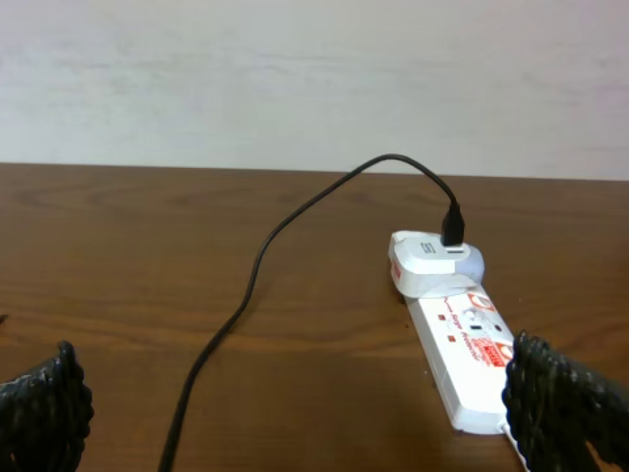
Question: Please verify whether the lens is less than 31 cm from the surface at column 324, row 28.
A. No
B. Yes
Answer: A. No

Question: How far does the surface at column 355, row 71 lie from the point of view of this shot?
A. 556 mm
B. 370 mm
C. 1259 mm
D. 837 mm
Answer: A. 556 mm

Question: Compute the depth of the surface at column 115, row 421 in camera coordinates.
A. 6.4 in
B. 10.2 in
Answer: B. 10.2 in

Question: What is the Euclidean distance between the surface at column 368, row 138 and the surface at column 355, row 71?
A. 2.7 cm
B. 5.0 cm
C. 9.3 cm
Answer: C. 9.3 cm

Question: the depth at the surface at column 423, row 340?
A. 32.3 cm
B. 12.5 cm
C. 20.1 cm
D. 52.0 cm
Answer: A. 32.3 cm

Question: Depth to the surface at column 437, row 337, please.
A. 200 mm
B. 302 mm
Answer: B. 302 mm

